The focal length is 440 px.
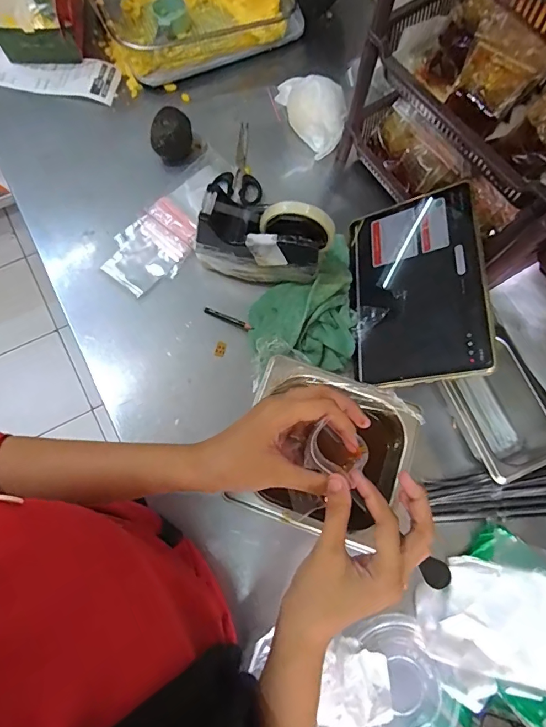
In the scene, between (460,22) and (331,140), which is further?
(331,140)

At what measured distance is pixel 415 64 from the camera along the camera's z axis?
55.3 centimetres

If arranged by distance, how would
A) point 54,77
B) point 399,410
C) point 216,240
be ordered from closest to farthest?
1. point 399,410
2. point 216,240
3. point 54,77

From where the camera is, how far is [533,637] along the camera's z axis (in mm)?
482

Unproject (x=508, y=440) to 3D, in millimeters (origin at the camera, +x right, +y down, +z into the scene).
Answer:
(303, 99, 564)

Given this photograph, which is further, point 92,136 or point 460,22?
point 92,136

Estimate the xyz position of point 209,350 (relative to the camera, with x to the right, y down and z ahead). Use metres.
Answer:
(-0.084, -0.018, 0.577)

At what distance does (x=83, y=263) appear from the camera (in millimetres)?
601

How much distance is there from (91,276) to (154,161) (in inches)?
7.75

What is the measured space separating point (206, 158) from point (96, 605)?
605 millimetres

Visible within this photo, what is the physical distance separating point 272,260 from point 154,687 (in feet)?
1.451

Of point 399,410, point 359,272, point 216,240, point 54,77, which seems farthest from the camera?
point 54,77

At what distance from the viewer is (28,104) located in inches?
26.74

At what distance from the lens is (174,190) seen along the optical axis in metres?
0.630

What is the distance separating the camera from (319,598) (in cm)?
29.5

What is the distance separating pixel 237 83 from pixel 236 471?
0.677m

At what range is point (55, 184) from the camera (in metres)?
0.647

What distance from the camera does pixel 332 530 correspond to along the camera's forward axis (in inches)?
12.22

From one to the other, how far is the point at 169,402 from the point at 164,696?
0.359m

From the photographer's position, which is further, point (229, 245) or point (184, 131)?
point (184, 131)

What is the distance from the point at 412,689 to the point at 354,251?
53.2cm

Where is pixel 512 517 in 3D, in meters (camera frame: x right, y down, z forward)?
(0.290, 0.186, 0.531)

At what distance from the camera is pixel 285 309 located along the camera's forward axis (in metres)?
0.566
